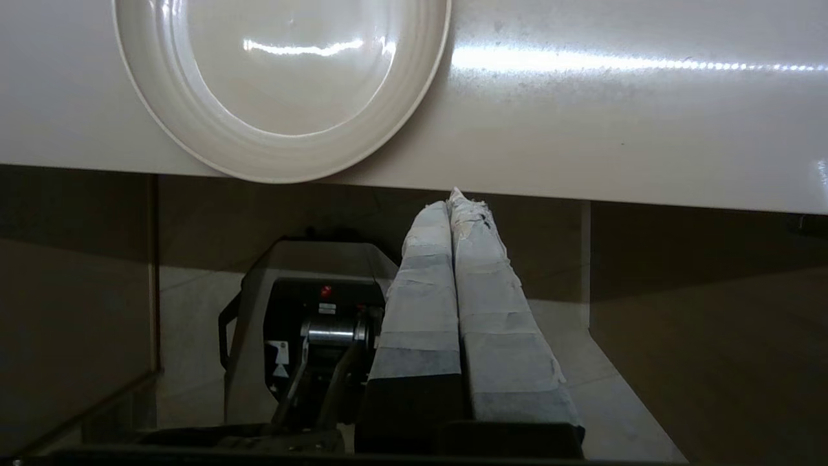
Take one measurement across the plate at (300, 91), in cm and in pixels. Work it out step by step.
True size ≈ 18.0 cm
Edges: (137, 91), (425, 91)
Apparent size = 425 − 137 = 288 px
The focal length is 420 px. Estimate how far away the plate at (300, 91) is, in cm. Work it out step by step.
Depth = focal length × true size ÷ apparent size = 420 × 18.0 ÷ 288 = 26.2 cm
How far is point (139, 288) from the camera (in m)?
1.19
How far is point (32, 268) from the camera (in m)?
0.83
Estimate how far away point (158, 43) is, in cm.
27.1
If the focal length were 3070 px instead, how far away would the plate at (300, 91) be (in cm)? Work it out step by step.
Depth = focal length × true size ÷ apparent size = 3070 × 18.0 ÷ 288 = 191.9 cm
